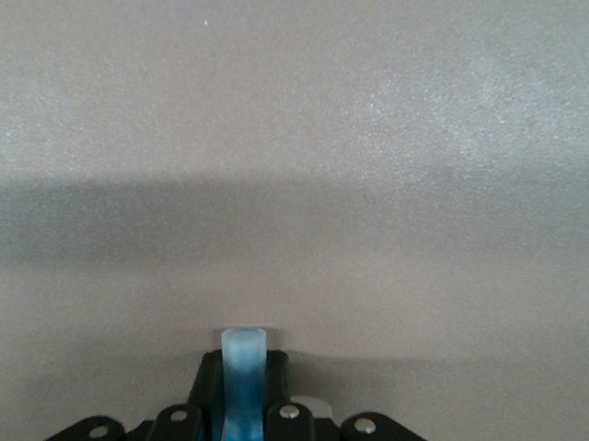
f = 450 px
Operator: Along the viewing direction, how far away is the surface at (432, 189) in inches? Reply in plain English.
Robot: 5.8 in from the camera.
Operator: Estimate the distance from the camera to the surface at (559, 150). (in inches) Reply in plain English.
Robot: I'd estimate 5.8 in.
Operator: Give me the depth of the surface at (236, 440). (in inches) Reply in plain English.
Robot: Maybe 5.7 in.
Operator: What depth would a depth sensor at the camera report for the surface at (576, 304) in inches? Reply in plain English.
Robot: Roughly 6.0 in.
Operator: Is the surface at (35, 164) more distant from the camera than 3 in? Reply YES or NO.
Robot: YES.
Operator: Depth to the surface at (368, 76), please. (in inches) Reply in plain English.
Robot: 5.7 in.
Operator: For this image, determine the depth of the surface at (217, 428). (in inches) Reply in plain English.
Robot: Maybe 5.4 in.
